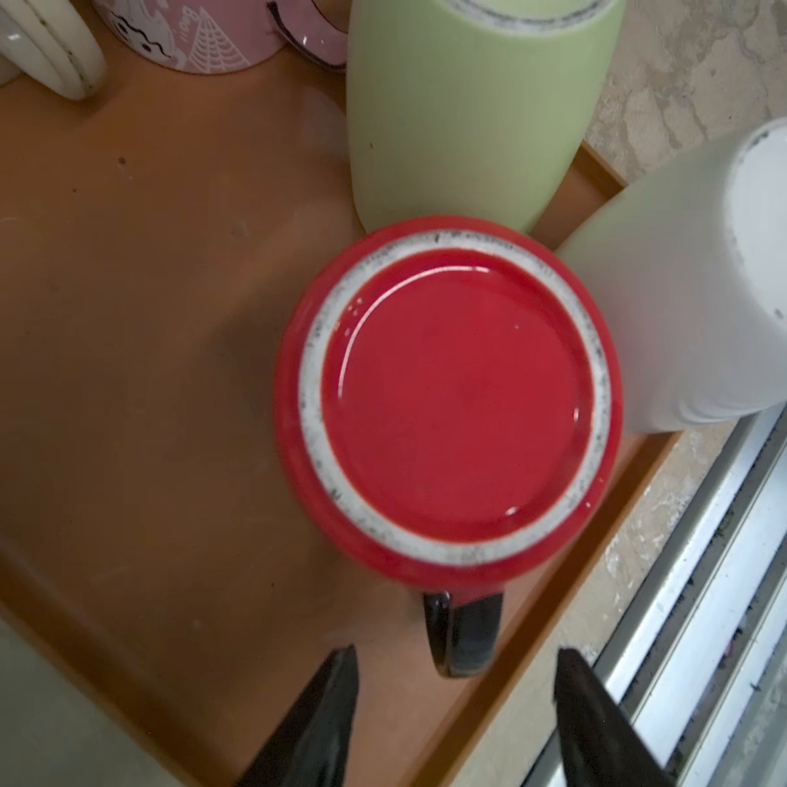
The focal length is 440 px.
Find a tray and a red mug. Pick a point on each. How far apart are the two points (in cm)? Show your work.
Tray: pixel (90, 252), depth ≈ 16.8 cm
Red mug: pixel (448, 400), depth ≈ 9.8 cm
Difference across the image ≈ 14.6 cm
Depth difference = 16.8 − 9.8 = 7.0 cm
Distance = √(difference across the image² + depth difference²) = √(14.6² + 7.0²) = 16.2 cm
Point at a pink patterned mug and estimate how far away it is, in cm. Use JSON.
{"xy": [199, 37], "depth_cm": 16.9}
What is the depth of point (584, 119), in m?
0.12
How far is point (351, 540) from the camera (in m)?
0.09
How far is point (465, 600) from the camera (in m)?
0.10
